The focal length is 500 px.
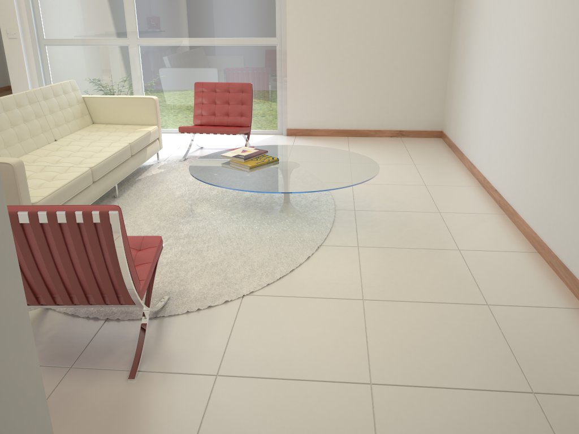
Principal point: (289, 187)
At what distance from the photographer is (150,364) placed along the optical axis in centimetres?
237

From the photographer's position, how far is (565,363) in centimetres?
236

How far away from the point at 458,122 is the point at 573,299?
3.24 m

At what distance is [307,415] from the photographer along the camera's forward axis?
2063mm

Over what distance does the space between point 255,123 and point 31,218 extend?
16.2 feet

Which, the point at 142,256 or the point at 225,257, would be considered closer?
the point at 142,256

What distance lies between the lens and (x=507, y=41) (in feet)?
13.7

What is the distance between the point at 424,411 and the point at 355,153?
8.53ft

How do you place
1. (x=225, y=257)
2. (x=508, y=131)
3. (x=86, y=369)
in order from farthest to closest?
(x=508, y=131), (x=225, y=257), (x=86, y=369)

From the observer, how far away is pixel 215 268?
3.25m

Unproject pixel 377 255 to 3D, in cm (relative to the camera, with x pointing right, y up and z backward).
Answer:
(60, -47, -342)

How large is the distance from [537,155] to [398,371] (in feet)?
6.70

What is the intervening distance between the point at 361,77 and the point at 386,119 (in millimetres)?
645

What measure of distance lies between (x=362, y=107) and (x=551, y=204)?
11.8ft

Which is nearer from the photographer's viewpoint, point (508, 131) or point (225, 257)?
point (225, 257)

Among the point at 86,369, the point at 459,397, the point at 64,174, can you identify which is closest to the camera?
the point at 459,397

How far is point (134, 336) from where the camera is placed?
2576 millimetres

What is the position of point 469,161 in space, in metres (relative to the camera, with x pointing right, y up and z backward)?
(1.88, 0.27, -5.22)

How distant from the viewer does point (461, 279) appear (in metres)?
3.10

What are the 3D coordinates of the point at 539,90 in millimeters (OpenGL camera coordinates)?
(1755, 680, -3518)

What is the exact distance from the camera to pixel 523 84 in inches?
150

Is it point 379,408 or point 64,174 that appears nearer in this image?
point 379,408

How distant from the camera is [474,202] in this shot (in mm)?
4358
